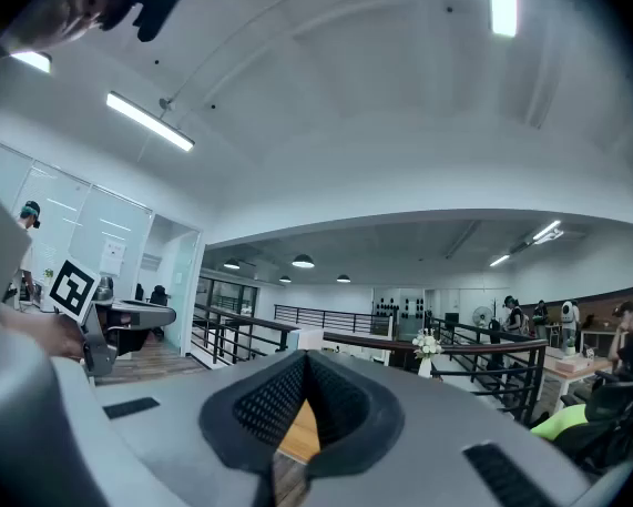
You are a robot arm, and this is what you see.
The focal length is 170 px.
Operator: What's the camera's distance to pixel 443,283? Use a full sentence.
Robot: The distance from the camera to pixel 443,283 is 5.05 m.
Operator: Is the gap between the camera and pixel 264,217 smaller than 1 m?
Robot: no
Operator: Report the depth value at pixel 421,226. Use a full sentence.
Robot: Pixel 421,226 lies at roughly 4.00 m from the camera.
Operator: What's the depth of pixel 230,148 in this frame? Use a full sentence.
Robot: Along the camera's viewing axis, pixel 230,148 is 2.40 m out.
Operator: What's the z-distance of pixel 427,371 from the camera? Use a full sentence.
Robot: The camera sees pixel 427,371 at a depth of 0.79 m.
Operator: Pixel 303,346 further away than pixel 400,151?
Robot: no
